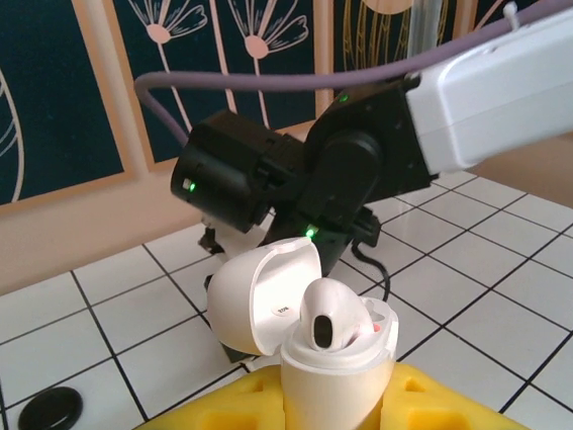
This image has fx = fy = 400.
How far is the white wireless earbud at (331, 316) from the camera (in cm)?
7.4
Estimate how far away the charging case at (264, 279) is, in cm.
8.3
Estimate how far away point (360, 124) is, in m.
0.210
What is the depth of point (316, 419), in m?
0.073
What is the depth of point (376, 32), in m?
0.752
